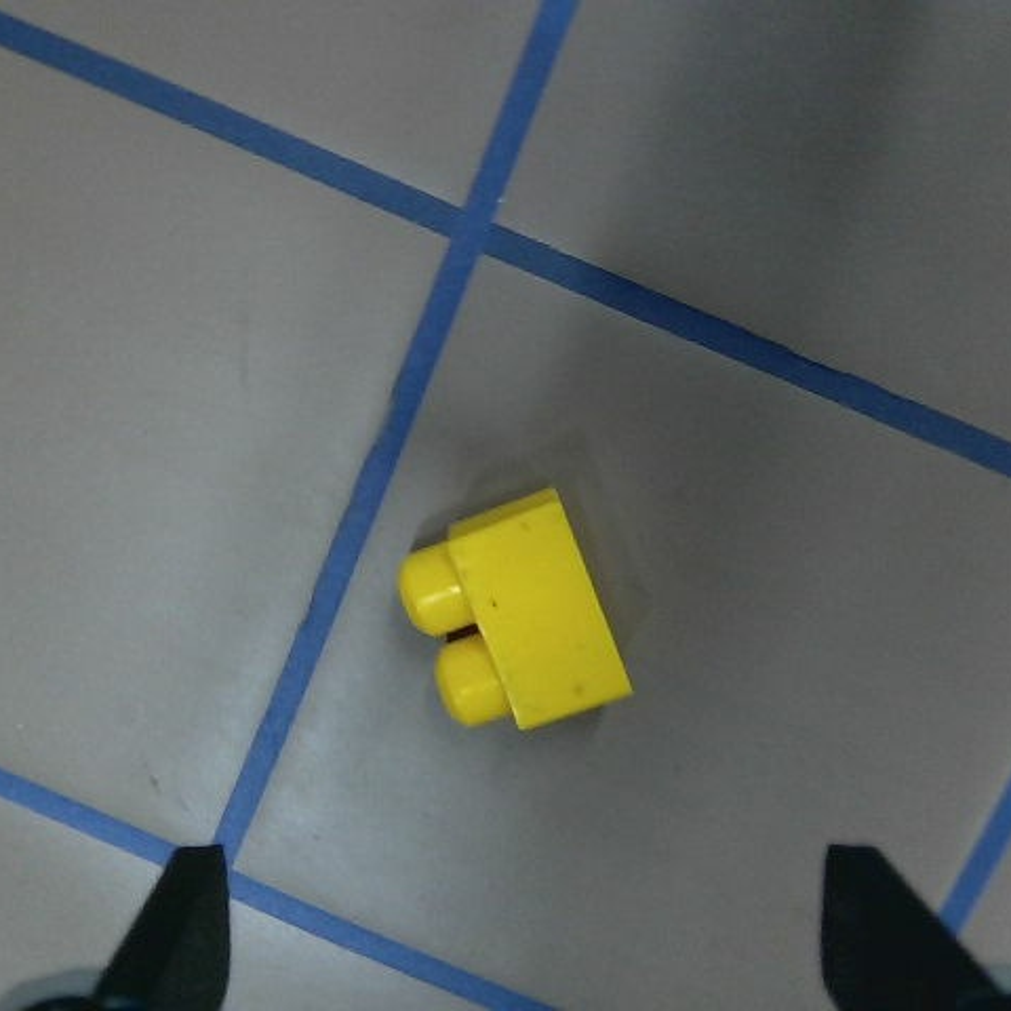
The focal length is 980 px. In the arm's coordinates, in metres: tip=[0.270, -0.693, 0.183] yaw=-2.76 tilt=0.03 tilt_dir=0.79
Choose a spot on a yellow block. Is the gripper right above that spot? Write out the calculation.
Yellow block: at (538, 658)
Going straight down, the gripper lands at: (513, 643)
Gap right in the image ~ 0.007 m
Gap up in the image ~ -0.005 m
Image right, in the arm's axes = (cos(yaw), sin(yaw)) = (cos(-2.76), sin(-2.76)) = (-0.928, -0.372)
Image up, in the arm's axes = (-sin(yaw), cos(yaw)) = (0.372, -0.928)
Move = gap right * image right + gap up * image up = 0.007 * (-0.928, -0.372) + (-0.005) * (0.372, -0.928) = (-0.008, 0.002) m
Target = tip + move = (0.270, -0.693) + (-0.008, 0.002) = (0.262, -0.691) m
Distance to move = sqrt((-0.008)**2 + 0.002**2) = 0.008 m
Lined up (within 0.02 m)? 0.008 < 0.02, so yes
